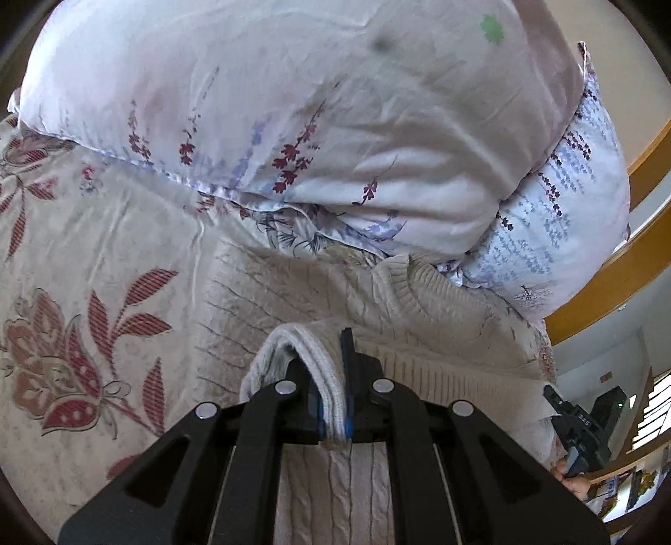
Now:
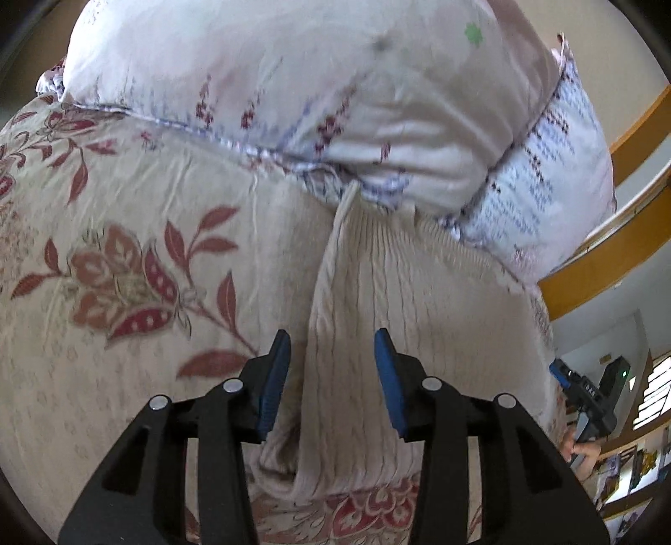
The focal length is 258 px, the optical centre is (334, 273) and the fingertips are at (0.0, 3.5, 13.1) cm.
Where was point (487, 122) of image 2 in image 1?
[504, 148]
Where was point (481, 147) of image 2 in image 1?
[494, 180]
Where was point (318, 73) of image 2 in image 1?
[268, 84]
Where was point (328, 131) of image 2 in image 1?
[289, 165]
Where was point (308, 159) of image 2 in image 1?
[271, 198]
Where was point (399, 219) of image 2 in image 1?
[388, 268]
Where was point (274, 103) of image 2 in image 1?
[214, 131]
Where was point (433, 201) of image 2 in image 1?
[433, 248]
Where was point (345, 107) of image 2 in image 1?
[310, 131]
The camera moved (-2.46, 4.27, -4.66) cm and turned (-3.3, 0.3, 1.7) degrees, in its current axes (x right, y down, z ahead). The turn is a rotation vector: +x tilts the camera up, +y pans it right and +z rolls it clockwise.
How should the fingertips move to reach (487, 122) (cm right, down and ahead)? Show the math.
Match in image 1: (504, 148)
Lens distortion: too large to triangulate
Depth ≈ 20.2 cm
Right of the camera ≈ 16.3 cm
Down from the camera ≈ -16.0 cm
Offset = (right, down, depth) - fingertips = (16.3, -16.0, 20.2) - (0.0, 3.5, 13.1) = (16.3, -19.5, 7.1) cm
Would the fingertips close on that exact spot? no
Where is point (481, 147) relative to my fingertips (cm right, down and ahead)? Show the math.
Match in image 1: (494, 180)
Lens distortion: too large to triangulate
Depth ≈ 23.3 cm
Right of the camera ≈ 16.9 cm
Down from the camera ≈ -14.4 cm
Offset = (right, down, depth) - fingertips = (16.9, -14.4, 23.3) - (0.0, 3.5, 13.1) = (16.9, -17.9, 10.2) cm
Would the fingertips close on that exact spot? no
